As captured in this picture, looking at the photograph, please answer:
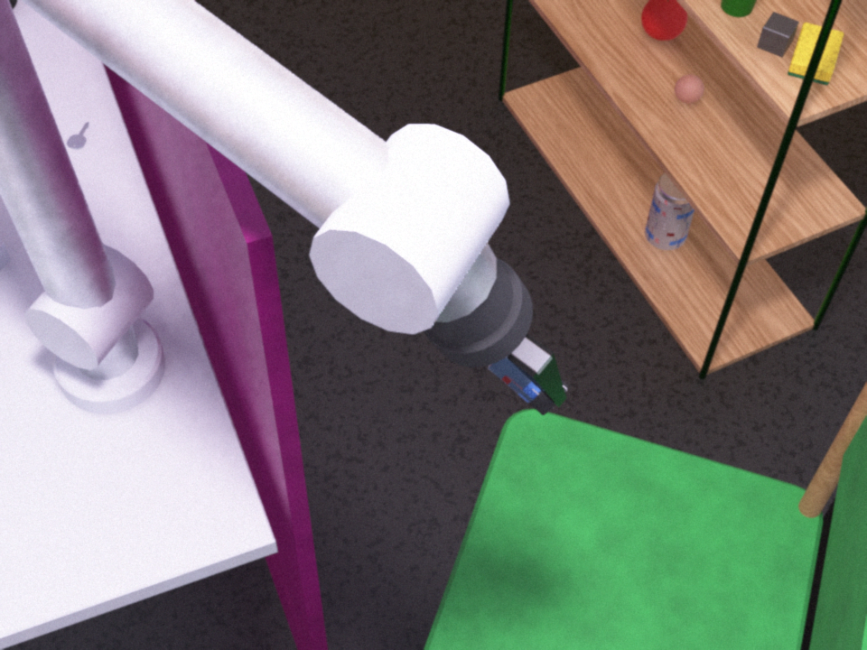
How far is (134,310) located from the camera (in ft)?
4.530

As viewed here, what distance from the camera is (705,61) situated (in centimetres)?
224.8

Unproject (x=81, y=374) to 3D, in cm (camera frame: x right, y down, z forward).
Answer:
(-40.1, 5.6, 144.7)

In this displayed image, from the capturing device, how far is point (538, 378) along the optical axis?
94.5 cm

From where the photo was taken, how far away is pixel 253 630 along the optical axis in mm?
1974

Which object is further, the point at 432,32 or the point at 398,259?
the point at 432,32

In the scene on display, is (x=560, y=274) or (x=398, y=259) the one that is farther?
(x=560, y=274)

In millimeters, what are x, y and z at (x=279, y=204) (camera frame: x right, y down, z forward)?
(-299, -234, 2469)

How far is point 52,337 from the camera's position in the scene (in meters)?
1.366

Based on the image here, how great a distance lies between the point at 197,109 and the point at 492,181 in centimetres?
20.3

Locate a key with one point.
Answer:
(78,139)

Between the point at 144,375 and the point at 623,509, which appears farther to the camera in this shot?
the point at 623,509

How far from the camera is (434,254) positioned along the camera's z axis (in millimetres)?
792

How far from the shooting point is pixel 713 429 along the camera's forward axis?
219.8cm

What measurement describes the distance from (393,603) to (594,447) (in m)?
0.531

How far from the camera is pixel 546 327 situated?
7.592 feet

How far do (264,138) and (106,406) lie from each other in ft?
2.290

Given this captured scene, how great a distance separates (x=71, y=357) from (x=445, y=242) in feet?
2.338
